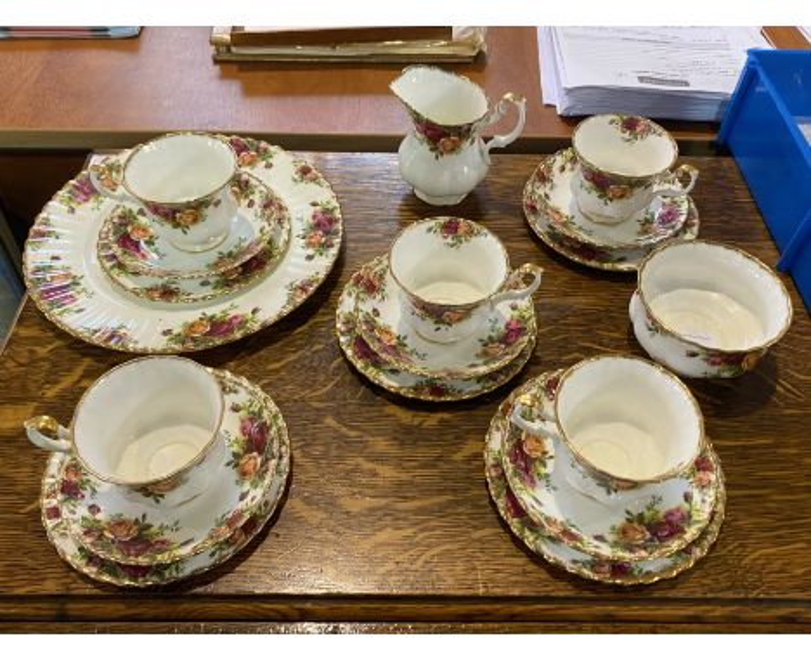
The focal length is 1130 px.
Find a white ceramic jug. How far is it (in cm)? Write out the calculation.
Location: (449, 132)
Edge pixels: (447, 71), (447, 203)
Apparent span = 203 - 71 = 132 px
Actual span ≈ 10.1 cm
Depth = focal length × actual span / apparent span = 1130 × 10.1 / 132 = 86.5 cm
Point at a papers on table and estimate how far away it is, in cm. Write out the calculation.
Location: (643, 70)
Edge pixels: (541, 71), (770, 47)
Apparent span = √((770 - 541)² + (71 - 47)²) = 230 px
Actual span ≈ 21.2 cm
Depth = focal length × actual span / apparent span = 1130 × 21.2 / 230 = 104.2 cm
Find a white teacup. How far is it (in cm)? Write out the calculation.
Location: (144, 428)
Edge pixels: (28, 435), (220, 423)
Apparent span = √((220 - 28)² + (435 - 423)²) = 192 px
Actual span ≈ 12.2 cm
Depth = focal length × actual span / apparent span = 1130 × 12.2 / 192 = 71.8 cm
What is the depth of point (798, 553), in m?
0.707
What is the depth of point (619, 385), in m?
0.728
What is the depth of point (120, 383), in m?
0.708
